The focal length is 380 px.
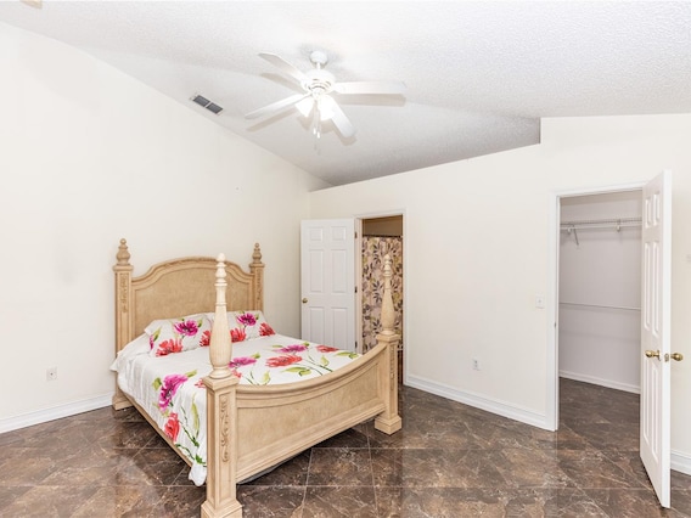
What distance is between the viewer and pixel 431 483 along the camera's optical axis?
2.49m

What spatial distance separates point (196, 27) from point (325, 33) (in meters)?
0.93

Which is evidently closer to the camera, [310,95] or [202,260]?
[310,95]

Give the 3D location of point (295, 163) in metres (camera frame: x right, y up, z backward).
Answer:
(-0.70, 1.32, -5.26)

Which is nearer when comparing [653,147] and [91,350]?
[653,147]

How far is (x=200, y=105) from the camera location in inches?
162

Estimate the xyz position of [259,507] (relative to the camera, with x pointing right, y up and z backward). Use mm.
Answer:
(-507, -1470, -2247)

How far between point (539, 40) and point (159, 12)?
231 cm

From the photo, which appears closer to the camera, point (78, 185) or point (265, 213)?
point (78, 185)

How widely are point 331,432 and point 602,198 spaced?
3.87 metres

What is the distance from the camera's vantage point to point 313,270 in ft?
16.4

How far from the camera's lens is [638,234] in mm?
4107

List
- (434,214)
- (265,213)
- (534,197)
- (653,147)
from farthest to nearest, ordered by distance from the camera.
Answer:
(265,213) → (434,214) → (534,197) → (653,147)

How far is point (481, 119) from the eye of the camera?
11.5 ft

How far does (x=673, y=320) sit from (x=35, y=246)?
503 centimetres

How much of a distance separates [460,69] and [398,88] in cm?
52

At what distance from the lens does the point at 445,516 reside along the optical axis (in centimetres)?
218

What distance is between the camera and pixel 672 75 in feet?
7.00

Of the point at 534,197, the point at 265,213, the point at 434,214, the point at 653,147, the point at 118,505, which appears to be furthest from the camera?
the point at 265,213

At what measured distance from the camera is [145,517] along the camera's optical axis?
2150 millimetres

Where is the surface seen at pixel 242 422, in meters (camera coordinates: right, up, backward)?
(-0.61, -0.98, -2.28)

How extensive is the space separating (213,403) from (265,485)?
0.79 m

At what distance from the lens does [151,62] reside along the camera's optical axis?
11.4 feet
